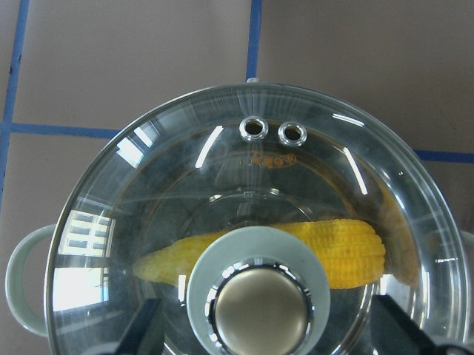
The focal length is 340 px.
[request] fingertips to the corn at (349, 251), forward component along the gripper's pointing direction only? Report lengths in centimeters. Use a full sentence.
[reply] The along-axis distance from the fingertips to the corn at (349, 251) works out to 7.6 centimeters.
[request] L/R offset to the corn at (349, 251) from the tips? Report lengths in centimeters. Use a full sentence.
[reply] To be in line with the corn at (349, 251), the fingertips should slide 6.4 centimeters to the right.
